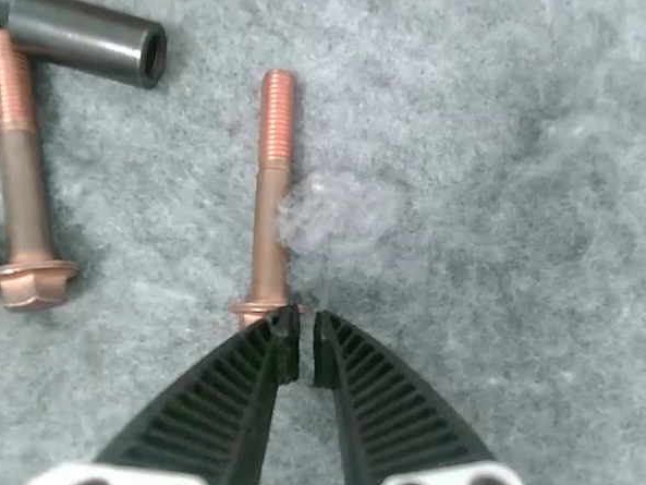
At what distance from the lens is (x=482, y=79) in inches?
5.79

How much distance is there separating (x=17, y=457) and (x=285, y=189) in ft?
0.328

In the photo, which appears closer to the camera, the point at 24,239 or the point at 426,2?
the point at 24,239

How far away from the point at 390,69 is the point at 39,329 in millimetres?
122

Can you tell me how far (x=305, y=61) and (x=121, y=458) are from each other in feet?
0.369

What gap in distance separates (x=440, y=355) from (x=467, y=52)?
3.57 inches

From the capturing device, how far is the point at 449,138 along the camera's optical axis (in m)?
0.145

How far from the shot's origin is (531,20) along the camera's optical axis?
14.9 centimetres

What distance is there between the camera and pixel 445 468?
0.261ft

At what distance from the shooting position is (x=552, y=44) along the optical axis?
149 mm

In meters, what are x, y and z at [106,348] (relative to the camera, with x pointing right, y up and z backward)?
(-0.058, -0.028, -0.134)

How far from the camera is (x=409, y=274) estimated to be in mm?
140

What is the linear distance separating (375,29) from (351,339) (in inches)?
3.64

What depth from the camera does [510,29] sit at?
14.9 cm

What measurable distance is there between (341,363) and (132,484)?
49 millimetres

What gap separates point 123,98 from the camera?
5.59 inches

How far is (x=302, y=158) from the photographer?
0.467 feet

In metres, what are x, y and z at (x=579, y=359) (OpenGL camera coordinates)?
(0.074, -0.034, -0.140)

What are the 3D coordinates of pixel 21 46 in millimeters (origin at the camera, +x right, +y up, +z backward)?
(-80, 52, -133)
